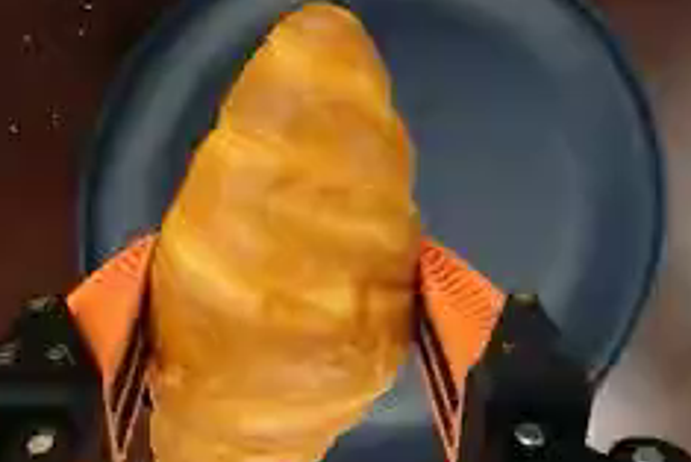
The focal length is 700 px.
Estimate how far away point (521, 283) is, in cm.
32.6
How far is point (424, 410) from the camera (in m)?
0.328
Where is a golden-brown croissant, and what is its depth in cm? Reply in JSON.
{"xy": [286, 260], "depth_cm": 15.7}
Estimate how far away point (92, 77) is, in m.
0.293
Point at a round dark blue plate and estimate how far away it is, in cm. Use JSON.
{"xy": [521, 101], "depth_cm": 31.2}
